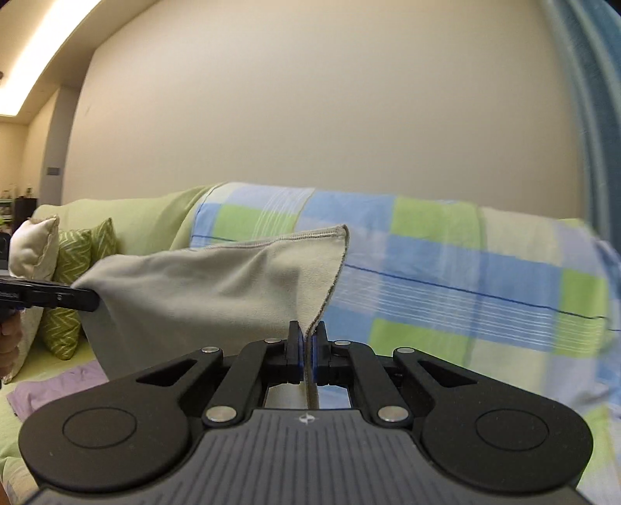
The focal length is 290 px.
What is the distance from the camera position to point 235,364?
0.080 metres

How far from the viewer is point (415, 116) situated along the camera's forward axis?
0.729 meters

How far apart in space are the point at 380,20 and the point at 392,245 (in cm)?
86.5

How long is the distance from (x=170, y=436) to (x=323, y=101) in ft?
3.191

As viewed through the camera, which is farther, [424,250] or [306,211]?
[306,211]

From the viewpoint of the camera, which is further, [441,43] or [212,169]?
[212,169]

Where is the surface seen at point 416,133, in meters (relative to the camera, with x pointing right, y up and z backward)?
(0.312, 0.381, -0.735)

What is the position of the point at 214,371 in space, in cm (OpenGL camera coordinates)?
(-2.9, -3.3, -8.1)

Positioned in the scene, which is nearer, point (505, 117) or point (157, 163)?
point (505, 117)

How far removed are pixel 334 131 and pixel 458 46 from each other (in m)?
0.529

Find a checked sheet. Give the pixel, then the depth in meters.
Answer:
(446,272), 0.441 meters

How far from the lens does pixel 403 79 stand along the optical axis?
0.727 metres

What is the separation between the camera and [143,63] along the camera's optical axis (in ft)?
3.887

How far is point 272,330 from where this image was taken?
145mm

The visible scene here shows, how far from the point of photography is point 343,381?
9.2cm

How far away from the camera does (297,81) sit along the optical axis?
33.94 inches

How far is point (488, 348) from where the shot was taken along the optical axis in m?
0.398

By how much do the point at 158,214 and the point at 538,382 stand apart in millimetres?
898
